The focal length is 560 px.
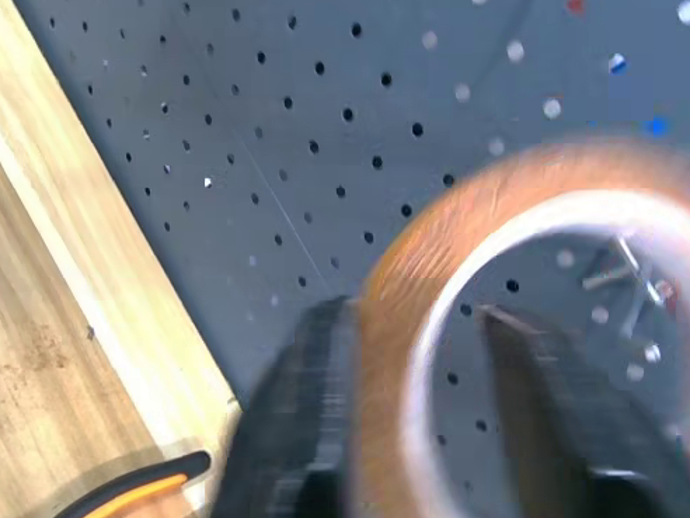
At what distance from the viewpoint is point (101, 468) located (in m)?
0.270

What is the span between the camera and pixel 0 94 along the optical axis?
321 millimetres

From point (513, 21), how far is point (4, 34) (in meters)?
0.306

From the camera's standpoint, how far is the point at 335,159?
0.258 m

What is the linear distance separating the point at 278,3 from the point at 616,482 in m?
0.245

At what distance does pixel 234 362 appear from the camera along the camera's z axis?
34.8 cm

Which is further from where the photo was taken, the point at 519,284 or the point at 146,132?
the point at 146,132

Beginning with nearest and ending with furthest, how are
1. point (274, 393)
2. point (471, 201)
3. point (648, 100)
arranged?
1. point (274, 393)
2. point (471, 201)
3. point (648, 100)

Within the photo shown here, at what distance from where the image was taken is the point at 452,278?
0.339 feet

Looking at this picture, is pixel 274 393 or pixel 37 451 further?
pixel 37 451

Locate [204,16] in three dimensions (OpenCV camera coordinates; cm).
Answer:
(-7.1, -12.3, 28.2)

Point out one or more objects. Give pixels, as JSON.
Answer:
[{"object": "hook", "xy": [628, 253]}, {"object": "tape", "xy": [581, 171]}]

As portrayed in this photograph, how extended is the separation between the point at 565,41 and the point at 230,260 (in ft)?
0.704

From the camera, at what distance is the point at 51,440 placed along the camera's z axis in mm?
261

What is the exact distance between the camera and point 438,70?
0.216 meters

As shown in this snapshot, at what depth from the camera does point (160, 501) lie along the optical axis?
0.918 ft

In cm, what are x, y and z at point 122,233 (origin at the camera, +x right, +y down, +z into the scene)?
(-12.9, -1.5, 33.0)

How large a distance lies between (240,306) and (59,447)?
11.6cm
